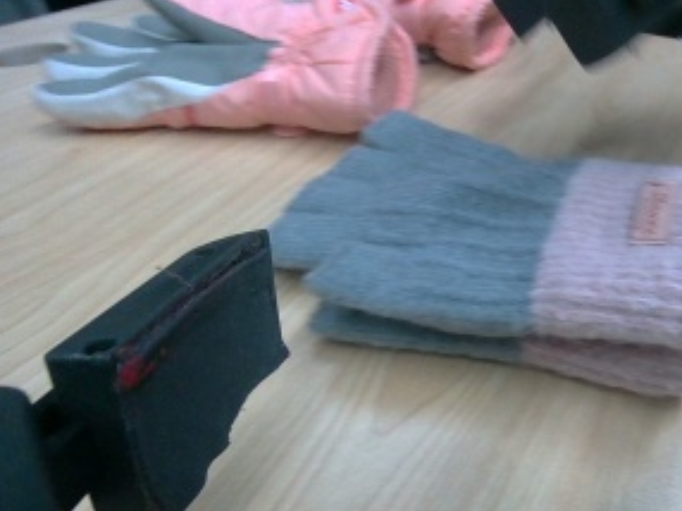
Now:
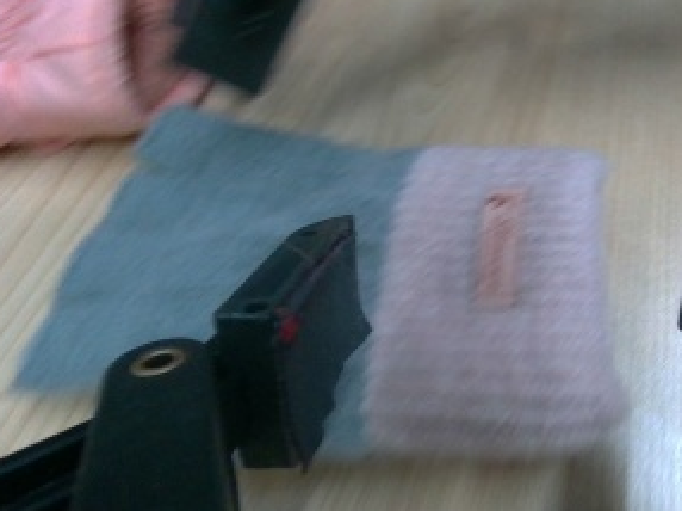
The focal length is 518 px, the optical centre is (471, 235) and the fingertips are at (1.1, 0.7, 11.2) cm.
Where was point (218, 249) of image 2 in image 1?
[420, 191]
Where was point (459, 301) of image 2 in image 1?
[618, 239]
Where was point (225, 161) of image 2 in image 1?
[430, 148]
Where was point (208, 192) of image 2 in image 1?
[415, 163]
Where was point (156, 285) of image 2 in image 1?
[368, 207]
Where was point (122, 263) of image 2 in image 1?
[342, 195]
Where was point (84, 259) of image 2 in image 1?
[312, 190]
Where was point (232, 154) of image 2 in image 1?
[436, 144]
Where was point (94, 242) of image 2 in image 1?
[321, 181]
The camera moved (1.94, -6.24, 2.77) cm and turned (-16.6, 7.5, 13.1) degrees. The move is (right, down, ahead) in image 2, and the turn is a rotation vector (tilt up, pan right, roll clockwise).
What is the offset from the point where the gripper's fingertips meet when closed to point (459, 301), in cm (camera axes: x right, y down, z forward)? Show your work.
Same point in image 1: (618, 239)
Lens distortion: small
Corrected for the turn = (618, 239) rotated by (16.6, -7.5, -13.1) degrees = (532, 61)
Disparity in y = 61 − 301 = -240 px
Pixels from centre = 61 − 235 = -174 px
Depth = (focal length × move down − pixels from centre × move ahead) ÷ disparity = (518 × (-6.24) − (-174) × 2.77) ÷ (-240) = (-3232.32 − (-481.98)) ÷ (-240) = -2750.34 ÷ (-240) = 11.5 cm
Right of the camera = (x − centre x) × depth ÷ focal length = (459 − 471) × 11.5 ÷ 518 = -0.3 cm
Down from the camera = (y − centre y) × depth ÷ focal length = (301 − 235) × 11.5 ÷ 518 = 1.5 cm
From the fingertips = (right, down, depth) − fingertips = (-0.3, 1.5, 11.5) − (1.1, 0.7, 11.2) = (-1.4, 0.8, 0.3) cm
Between the fingers? yes
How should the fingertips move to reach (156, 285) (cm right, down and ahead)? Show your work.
Same point in image 1: (368, 207)
Lens distortion: small
Corrected for the turn = (368, 207) rotated by (16.6, -7.5, -13.1) degrees = (265, 82)
Disparity in y = 82 − 285 = -203 px
Pixels from centre = 82 − 235 = -153 px
Depth = (focal length × move down − pixels from centre × move ahead) ÷ disparity = (518 × (-6.24) − (-153) × 2.77) ÷ (-203) = (-3232.32 − (-423.81)) ÷ (-203) = -2808.51 ÷ (-203) = 13.8 cm
Right of the camera = (x − centre x) × depth ÷ focal length = (156 − 471) × 13.8 ÷ 518 = -8.4 cm
Down from the camera = (y − centre y) × depth ÷ focal length = (285 − 235) × 13.8 ÷ 518 = 1.3 cm
From the fingertips = (right, down, depth) − fingertips = (-8.4, 1.3, 13.8) − (1.1, 0.7, 11.2) = (-9.5, 0.6, 2.6) cm
Between the fingers? no
